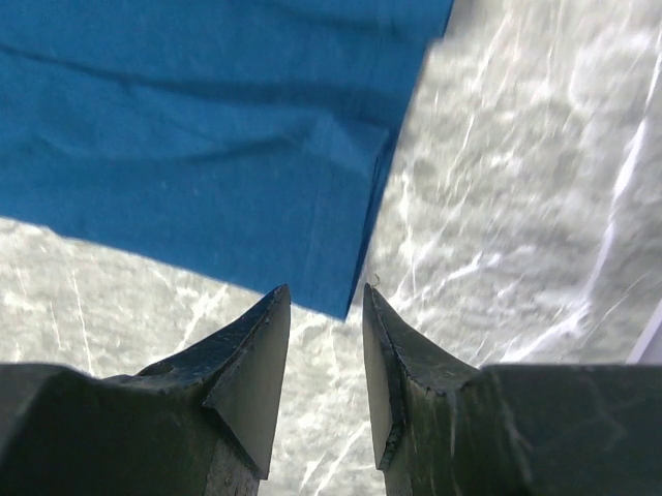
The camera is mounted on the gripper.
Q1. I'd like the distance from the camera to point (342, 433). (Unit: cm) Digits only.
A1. 25.6

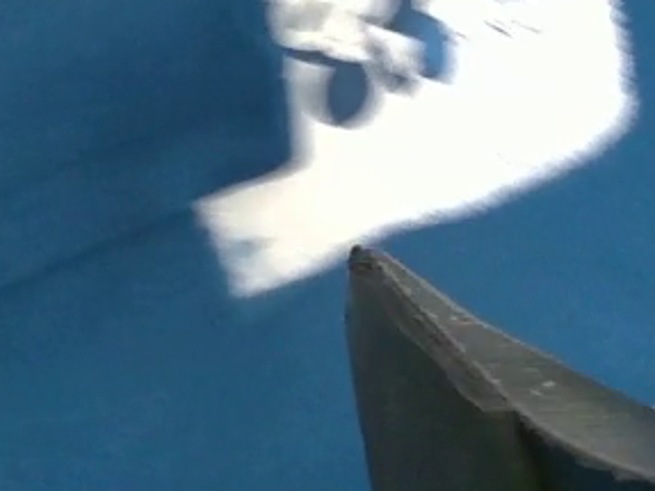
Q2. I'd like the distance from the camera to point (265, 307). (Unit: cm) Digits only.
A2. 30.6

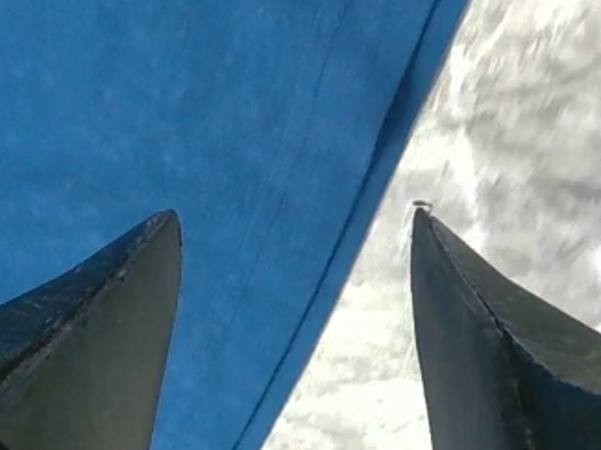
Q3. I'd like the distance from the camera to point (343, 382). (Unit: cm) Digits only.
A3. 22.5

